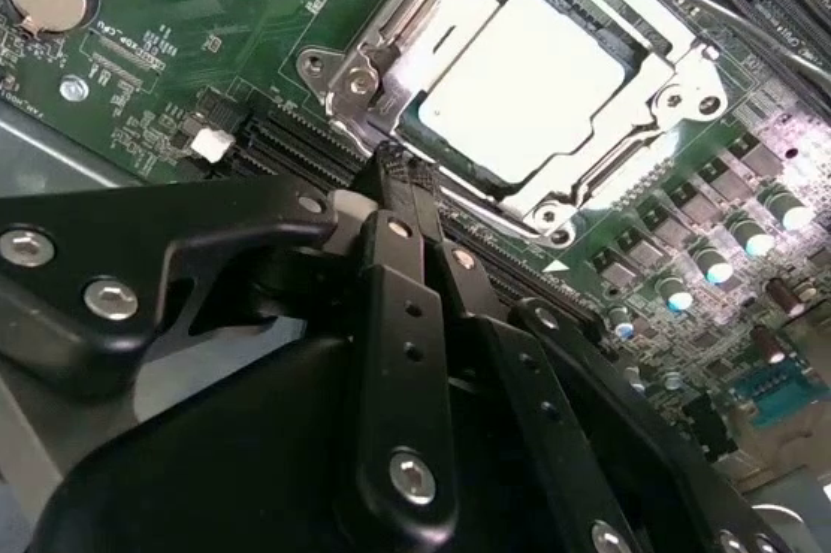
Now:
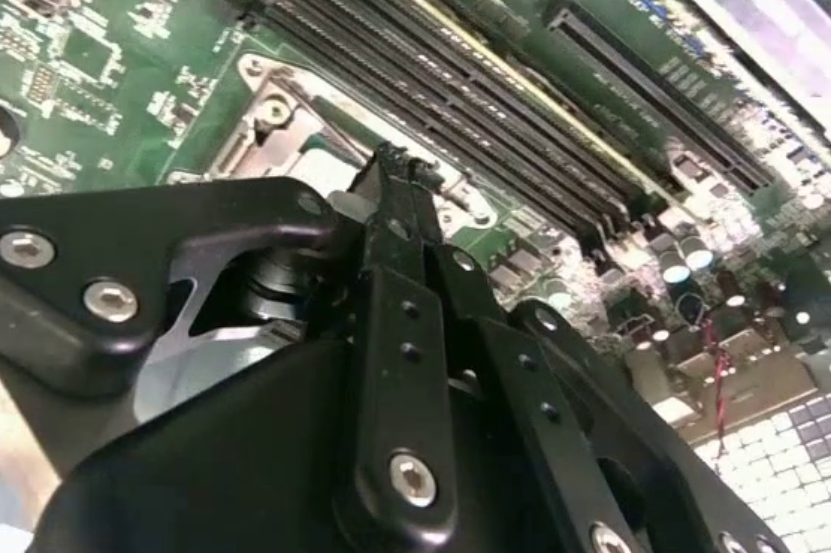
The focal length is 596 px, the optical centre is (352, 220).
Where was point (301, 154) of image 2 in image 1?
[499, 4]
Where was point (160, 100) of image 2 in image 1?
out of view
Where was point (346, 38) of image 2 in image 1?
out of view
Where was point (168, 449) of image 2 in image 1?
on the gripper
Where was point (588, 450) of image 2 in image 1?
on the gripper
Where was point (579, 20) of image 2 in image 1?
out of view
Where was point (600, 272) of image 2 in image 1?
out of view
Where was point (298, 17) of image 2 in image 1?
out of view
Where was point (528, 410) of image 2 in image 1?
on the gripper
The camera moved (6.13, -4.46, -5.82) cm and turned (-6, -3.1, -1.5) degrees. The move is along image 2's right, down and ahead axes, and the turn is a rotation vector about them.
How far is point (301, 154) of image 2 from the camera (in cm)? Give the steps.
Same point in image 1: (499, 4)
Lens distortion: small
Corrected for the turn = (499, 4) rotated by (6, 3.1, 1.5) degrees = (548, -69)
Parallax in x = 548 - 301 = 247 px
Pixels from centre = 548 - 352 = 196 px
Depth = (focal length * move right - pixels from centre * move ahead) / parallax = (596 * 6.13 - 196 * (-5.82)) / 247 = (3653.48 - (-1140.72)) / 247 = 4794.2 / 247 = 19.4 cm
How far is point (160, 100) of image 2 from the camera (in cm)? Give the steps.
Same point in image 1: out of view, so can't triangulate
Depth by eye ~ 19.5 cm
